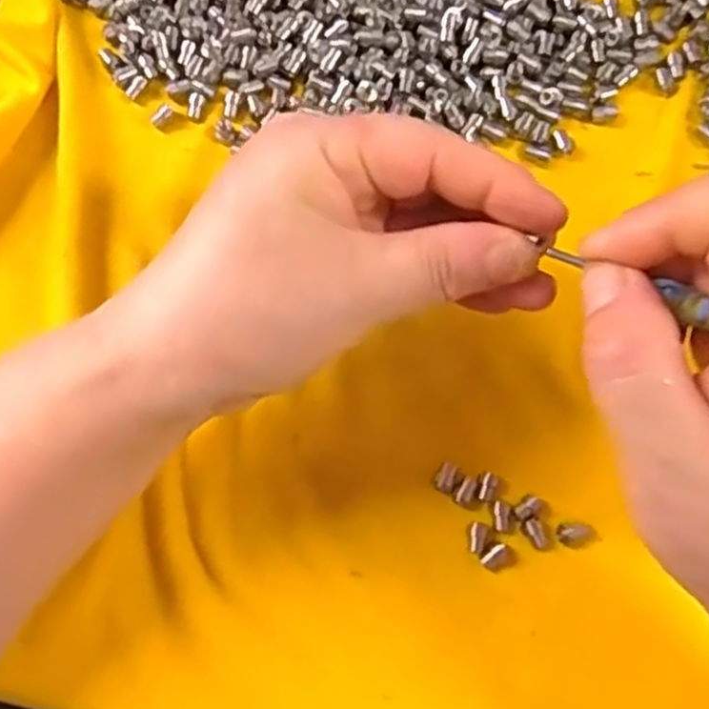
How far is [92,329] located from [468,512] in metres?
0.14

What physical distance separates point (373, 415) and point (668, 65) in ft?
0.61

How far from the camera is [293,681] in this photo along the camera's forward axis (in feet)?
0.84

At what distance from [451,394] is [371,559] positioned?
6.5cm

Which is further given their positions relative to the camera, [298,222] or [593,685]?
[593,685]

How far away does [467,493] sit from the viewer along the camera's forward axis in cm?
26.4

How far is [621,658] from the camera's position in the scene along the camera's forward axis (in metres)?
0.25

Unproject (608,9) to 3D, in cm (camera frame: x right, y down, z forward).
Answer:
(10.5, -14.3, 30.9)

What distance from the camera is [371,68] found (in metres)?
0.29

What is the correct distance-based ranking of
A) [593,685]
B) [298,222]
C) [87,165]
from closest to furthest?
[298,222]
[593,685]
[87,165]

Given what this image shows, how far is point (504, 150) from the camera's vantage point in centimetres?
29.6

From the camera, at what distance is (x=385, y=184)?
194 millimetres

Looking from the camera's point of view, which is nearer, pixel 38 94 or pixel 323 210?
pixel 323 210

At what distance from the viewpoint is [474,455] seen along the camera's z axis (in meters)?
0.27

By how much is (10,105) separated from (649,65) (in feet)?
0.83

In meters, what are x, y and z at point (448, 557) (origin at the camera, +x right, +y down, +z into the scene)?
(0.032, 0.070, 0.261)

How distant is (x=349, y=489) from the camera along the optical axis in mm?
267

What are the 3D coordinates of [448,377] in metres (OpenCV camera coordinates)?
(0.034, 0.008, 0.273)

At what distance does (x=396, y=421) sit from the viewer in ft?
0.89

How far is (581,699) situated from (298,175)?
19.3 cm

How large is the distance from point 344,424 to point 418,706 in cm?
9.7

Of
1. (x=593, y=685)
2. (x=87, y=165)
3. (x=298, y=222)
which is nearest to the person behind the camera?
(x=298, y=222)

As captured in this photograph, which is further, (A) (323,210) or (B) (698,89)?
(B) (698,89)
